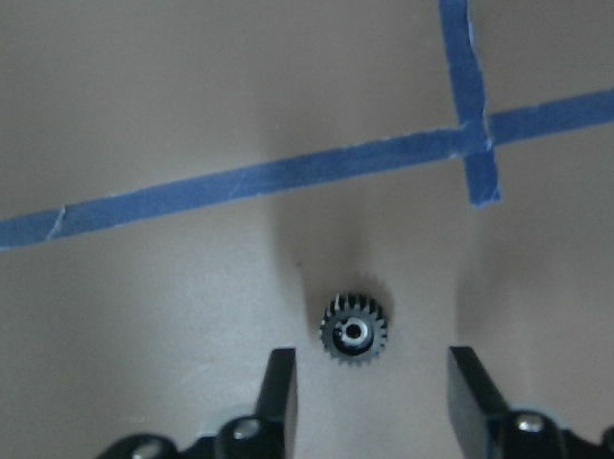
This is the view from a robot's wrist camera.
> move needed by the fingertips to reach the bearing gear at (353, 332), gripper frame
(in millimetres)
Left by 5 mm, up by 12 mm and forward by 10 mm
